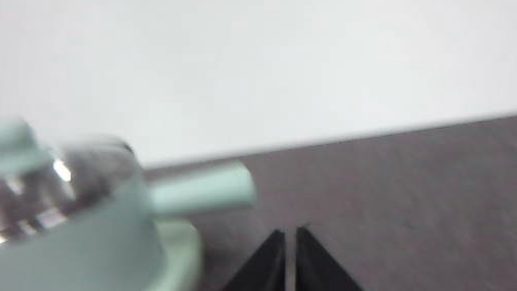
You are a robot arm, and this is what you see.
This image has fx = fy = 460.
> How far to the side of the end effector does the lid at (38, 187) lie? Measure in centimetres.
It's 16.9 centimetres left.
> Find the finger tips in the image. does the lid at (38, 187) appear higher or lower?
In the image, the lid at (38, 187) appears higher than the finger tips.
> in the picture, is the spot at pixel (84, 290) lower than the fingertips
Yes.
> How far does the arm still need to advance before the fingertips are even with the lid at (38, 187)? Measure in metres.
About 0.174 metres.
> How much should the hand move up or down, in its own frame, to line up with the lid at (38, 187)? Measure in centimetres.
Go 7.4 centimetres down.
